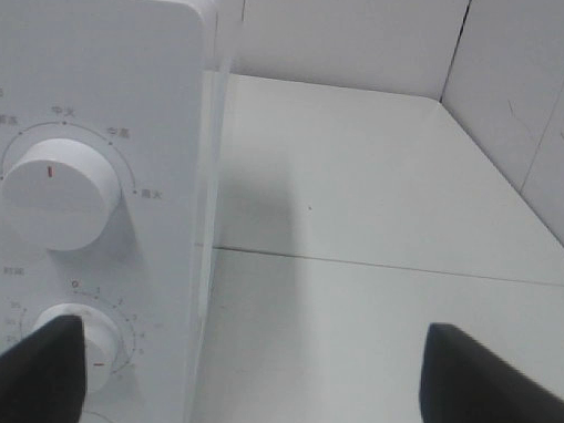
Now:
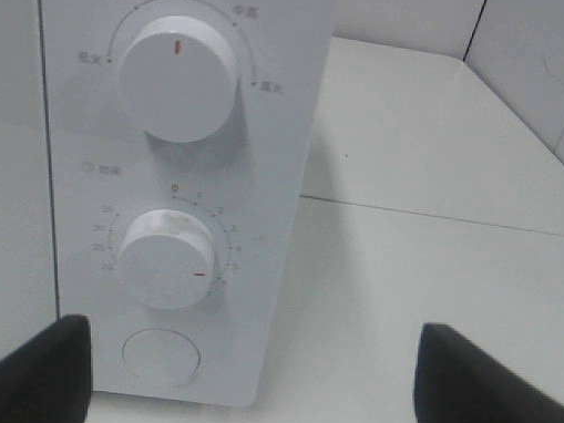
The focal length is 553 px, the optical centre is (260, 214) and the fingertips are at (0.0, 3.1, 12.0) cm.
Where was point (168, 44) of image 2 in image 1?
[42, 170]
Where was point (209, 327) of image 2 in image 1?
[125, 406]
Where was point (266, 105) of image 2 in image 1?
[148, 210]
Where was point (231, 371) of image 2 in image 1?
out of view
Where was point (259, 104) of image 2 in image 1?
[142, 209]
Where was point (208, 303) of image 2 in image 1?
[120, 386]
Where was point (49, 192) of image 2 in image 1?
out of view
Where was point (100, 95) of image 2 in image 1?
out of view
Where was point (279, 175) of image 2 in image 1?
[171, 267]
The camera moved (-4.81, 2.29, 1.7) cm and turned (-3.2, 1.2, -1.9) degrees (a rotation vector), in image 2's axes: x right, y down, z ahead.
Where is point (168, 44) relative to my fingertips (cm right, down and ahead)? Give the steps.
Same point in image 1: (42, 170)
Lens distortion: small
Corrected for the turn = (42, 170) rotated by (3.2, -1.2, 1.9) degrees = (29, 131)
Shift in x = 29 - 168 = -139 px
Pixels from centre = 29 - 260 = -231 px
Depth = (focal length × move right - pixels from centre × move ahead) / shift = (553 × (-4.81) - (-231) × 1.7) / (-139) = (-2659.93 - (-392.7)) / (-139) = -2267.23 / (-139) = 16.3 cm
Right of the camera = (x - centre x) × depth / focal length = (168 - 260) × 16.3 / 553 = -2.7 cm
Down from the camera = (y - centre y) × depth / focal length = (44 - 214) × 16.3 / 553 = -5.0 cm
Offset = (right, down, depth) - fingertips = (-2.7, -5.0, 16.3) - (0.0, 3.1, 12.0) = (-2.7, -8.1, 4.3) cm
If I closed now, would that point be between the fingertips? no
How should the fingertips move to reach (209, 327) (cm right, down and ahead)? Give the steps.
Same point in image 1: (125, 406)
Lens distortion: small
Corrected for the turn = (125, 406) rotated by (3.2, -1.2, 1.9) degrees = (109, 368)
Shift in x = 109 - 209 = -100 px
Pixels from centre = 109 - 260 = -151 px
Depth = (focal length × move right - pixels from centre × move ahead) / shift = (553 × (-4.81) - (-151) × 1.7) / (-100) = (-2659.93 - (-256.7)) / (-100) = -2403.23 / (-100) = 24.0 cm
Right of the camera = (x - centre x) × depth / focal length = (209 - 260) × 24.0 / 553 = -2.2 cm
Down from the camera = (y - centre y) × depth / focal length = (327 - 214) × 24.0 / 553 = 4.9 cm
Offset = (right, down, depth) - fingertips = (-2.2, 4.9, 24.0) - (0.0, 3.1, 12.0) = (-2.2, 1.8, 12.0) cm
If I closed now, would that point be between the fingertips? no
